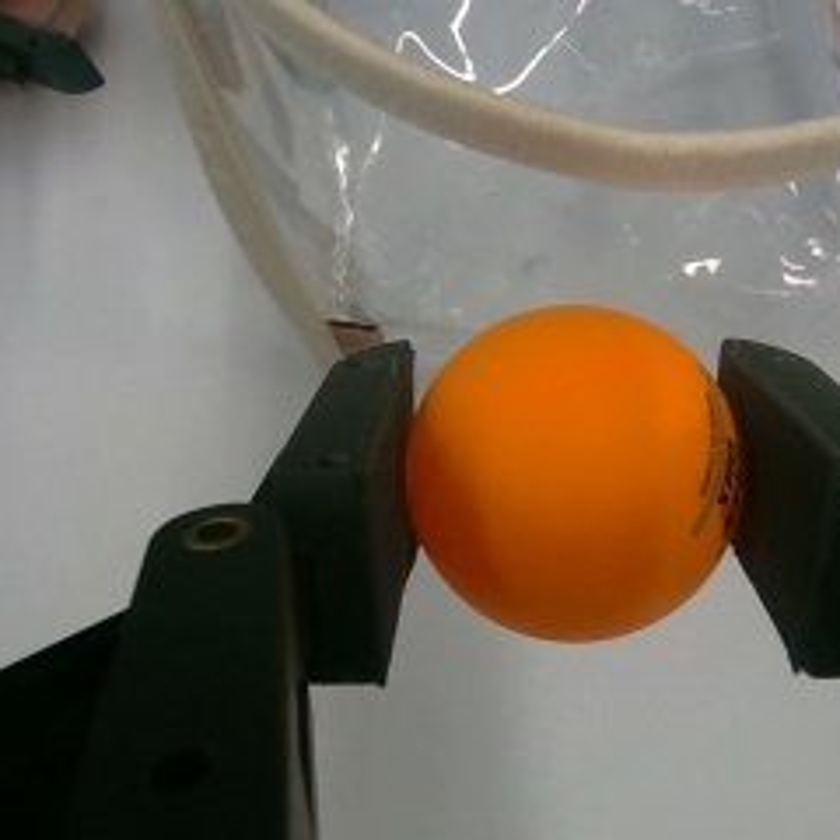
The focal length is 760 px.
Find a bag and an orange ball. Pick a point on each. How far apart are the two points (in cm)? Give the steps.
Bag: at (712, 166), depth ≈ 9.3 cm
Orange ball: at (572, 449), depth ≈ 8.7 cm
Difference in the image plane ≈ 3.9 cm
Depth difference = 9.3 − 8.7 = 0.6 cm
Total distance = √(difference in the image plane² + depth difference²) = √(3.9² + 0.6²) = 3.9 cm
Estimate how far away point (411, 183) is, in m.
0.326
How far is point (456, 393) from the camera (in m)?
0.095
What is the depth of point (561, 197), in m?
0.320
